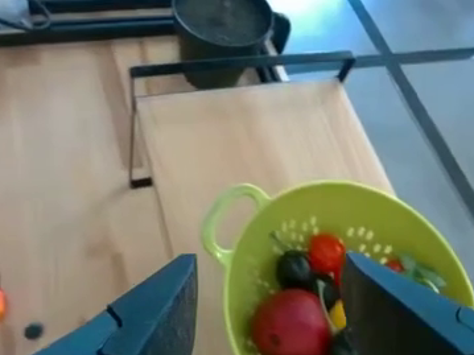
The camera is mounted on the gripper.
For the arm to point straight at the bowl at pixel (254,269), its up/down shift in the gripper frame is 0.082m down.
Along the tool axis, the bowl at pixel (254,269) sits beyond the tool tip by 0.153m.
